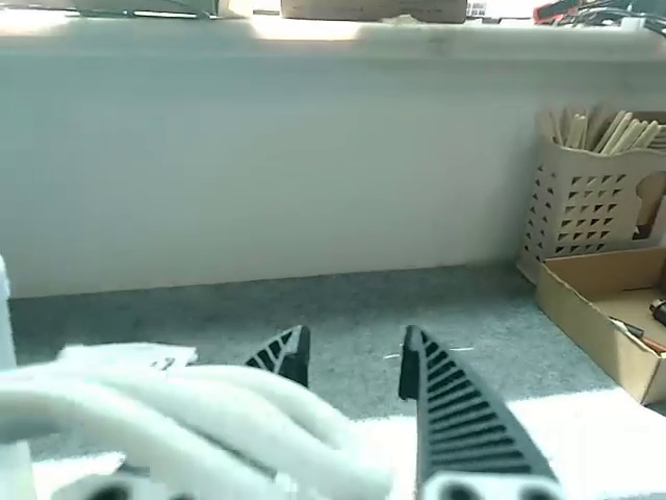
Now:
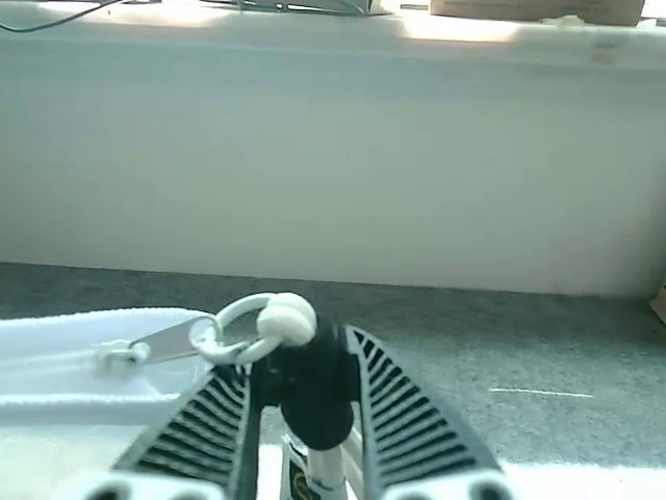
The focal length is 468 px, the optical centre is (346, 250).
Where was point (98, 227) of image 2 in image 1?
out of view
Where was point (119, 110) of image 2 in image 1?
out of view
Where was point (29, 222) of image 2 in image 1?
out of view
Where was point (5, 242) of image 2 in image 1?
out of view
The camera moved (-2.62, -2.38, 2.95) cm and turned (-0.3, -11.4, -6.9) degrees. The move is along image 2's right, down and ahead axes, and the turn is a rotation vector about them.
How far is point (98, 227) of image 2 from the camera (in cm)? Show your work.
Match in image 1: out of view, so can't triangulate
Depth ≈ 87.5 cm
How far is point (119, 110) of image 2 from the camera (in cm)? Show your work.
Match in image 1: out of view, so can't triangulate
Depth ≈ 76.7 cm
